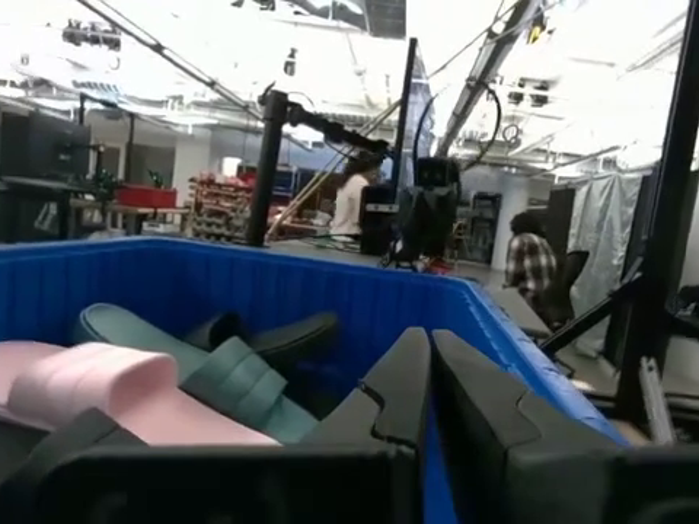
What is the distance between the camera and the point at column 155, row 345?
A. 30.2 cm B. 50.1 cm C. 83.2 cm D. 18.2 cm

B

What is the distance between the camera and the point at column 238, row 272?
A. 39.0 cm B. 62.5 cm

B

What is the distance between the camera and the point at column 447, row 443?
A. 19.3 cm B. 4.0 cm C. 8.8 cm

C

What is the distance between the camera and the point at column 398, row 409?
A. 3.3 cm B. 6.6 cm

B

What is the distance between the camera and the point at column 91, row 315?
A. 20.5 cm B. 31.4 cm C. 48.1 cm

C

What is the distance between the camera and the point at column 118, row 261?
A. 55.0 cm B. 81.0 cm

A

